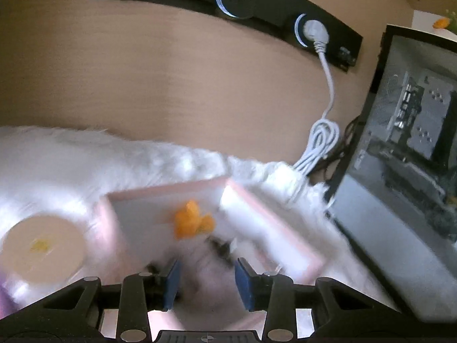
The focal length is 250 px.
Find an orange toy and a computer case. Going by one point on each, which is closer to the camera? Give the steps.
Orange toy: at (188, 219), depth ≈ 33.1 cm
Computer case: at (412, 156), depth ≈ 29.3 cm
Comparison: 29.3 < 33.1
Answer: computer case
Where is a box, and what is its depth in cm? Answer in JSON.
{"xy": [275, 230], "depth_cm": 31.2}
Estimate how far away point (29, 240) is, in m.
0.142
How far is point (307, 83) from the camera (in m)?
0.367
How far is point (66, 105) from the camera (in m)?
0.284
